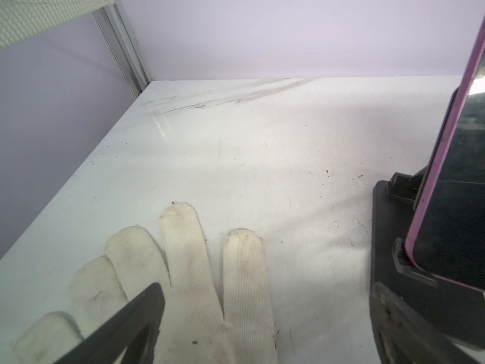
From the tips of the fingers, how far forward along the approach axis is the glove near (190, 277), in inches? Round it.
2

I'm aiming for the glove near (190, 277): left or right from here?
left

